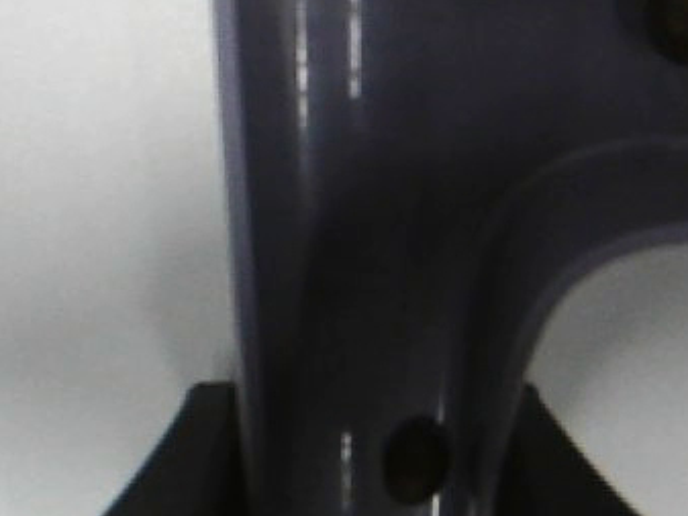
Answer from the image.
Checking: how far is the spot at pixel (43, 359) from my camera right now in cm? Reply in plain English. 12.2 cm, roughly.
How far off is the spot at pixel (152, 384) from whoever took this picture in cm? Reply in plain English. 12.4 cm.
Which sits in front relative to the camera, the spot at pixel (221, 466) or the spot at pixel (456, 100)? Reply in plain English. The spot at pixel (221, 466).
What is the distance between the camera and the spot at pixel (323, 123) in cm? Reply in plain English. Roughly 11.9 cm from the viewpoint.
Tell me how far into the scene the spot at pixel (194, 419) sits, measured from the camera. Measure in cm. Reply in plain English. About 10.7 cm.
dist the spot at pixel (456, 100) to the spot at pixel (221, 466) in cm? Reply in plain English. That's roughly 5.1 cm.
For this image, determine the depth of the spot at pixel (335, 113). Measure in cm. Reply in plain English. I'd estimate 11.9 cm.
